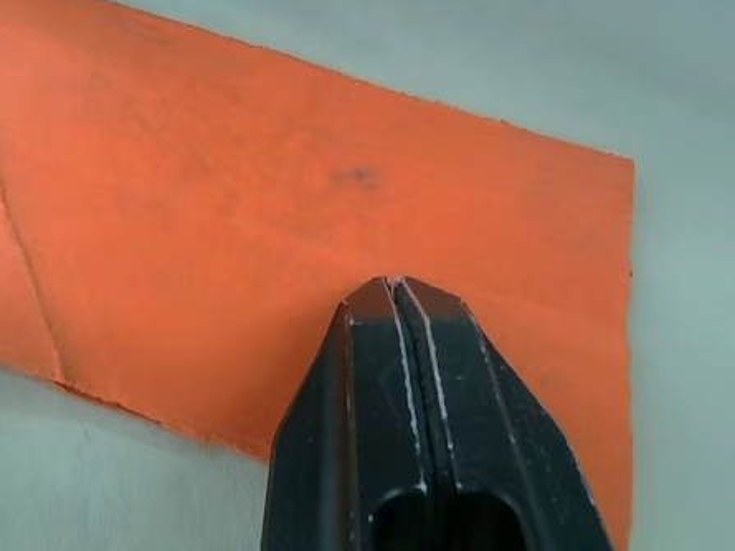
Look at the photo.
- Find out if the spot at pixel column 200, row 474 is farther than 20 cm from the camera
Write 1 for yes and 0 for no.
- 0
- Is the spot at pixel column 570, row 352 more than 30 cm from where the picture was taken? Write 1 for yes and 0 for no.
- 0
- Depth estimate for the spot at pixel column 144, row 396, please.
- 9.1 cm
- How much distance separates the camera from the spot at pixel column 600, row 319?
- 11.0 cm
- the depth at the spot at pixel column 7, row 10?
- 12.3 cm
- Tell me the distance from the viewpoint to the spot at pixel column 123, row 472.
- 9.0 cm
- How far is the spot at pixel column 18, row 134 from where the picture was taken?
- 10.6 cm
